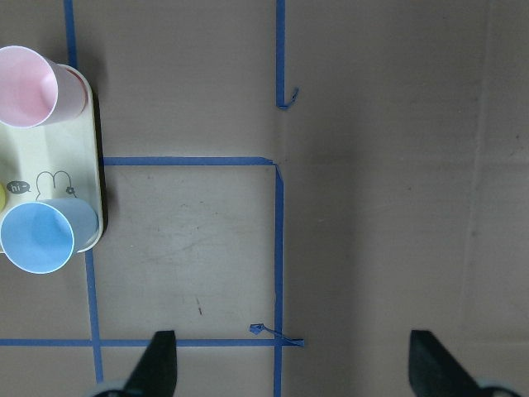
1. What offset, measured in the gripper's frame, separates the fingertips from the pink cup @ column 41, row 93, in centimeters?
left: 27.9, then up: 14.9, then forward: 30.6
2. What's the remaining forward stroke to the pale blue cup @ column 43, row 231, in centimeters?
28.8
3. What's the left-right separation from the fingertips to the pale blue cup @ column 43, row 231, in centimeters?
left: 27.7
